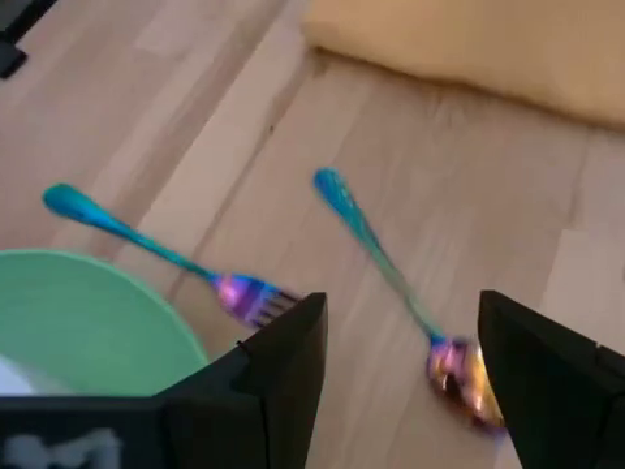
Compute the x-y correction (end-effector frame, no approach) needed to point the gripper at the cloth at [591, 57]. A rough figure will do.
Just 13 centimetres to the right and 7 centimetres up.

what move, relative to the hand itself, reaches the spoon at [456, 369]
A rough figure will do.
I'd say 4 centimetres to the right, 8 centimetres down and 7 centimetres forward.

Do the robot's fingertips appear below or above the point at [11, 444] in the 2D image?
In the 2D image, the robot's fingertips are above the point at [11, 444].

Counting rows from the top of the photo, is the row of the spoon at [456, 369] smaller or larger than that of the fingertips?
The row number is larger for the spoon at [456, 369].

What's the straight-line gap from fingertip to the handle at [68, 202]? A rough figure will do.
About 25 centimetres from the handle at [68, 202].

